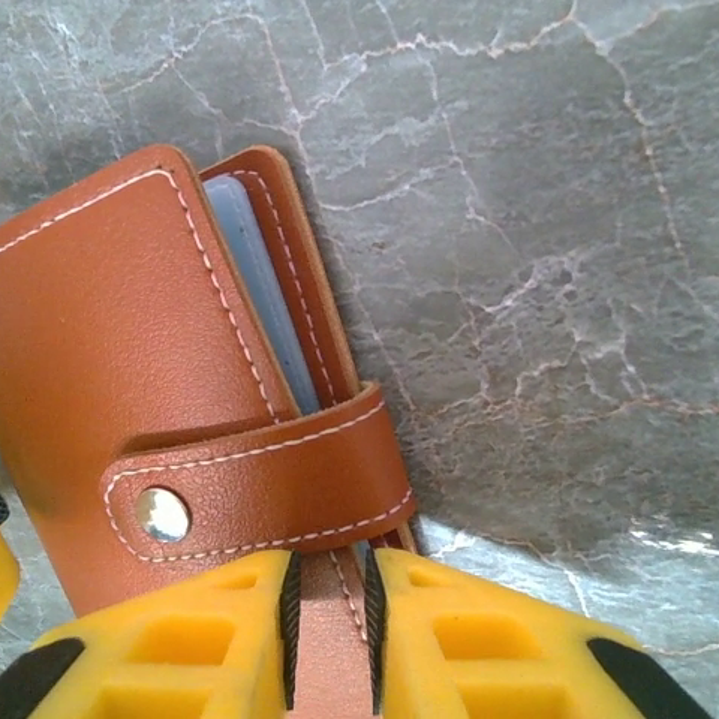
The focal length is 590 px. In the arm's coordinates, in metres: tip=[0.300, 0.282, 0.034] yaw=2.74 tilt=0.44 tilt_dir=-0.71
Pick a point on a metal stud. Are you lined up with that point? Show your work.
Metal stud: at (165, 514)
Spot straight below the gripper: (335, 571)
Offset right in the picture ≈ -0.027 m
Offset up in the picture ≈ 0.009 m
Picture right, in the arm's axes = (cos(yaw), sin(yaw)) = (cos(2.74), sin(2.74)) = (-0.920, 0.391)
Picture up, in the arm's axes = (-sin(yaw), cos(yaw)) = (-0.391, -0.920)
Move = offset right · picture right + offset up · picture up = -0.027 · (-0.920, 0.391) + 0.009 · (-0.391, -0.920) = (0.021, -0.019) m
Goal = tip + move = (0.300, 0.282) + (0.021, -0.019) = (0.321, 0.263) m
Length of the move = √(0.021² + (-0.019)²) = 0.028 m
Lined up (within 0.02 m)? 0.028 ≥ 0.02, so no
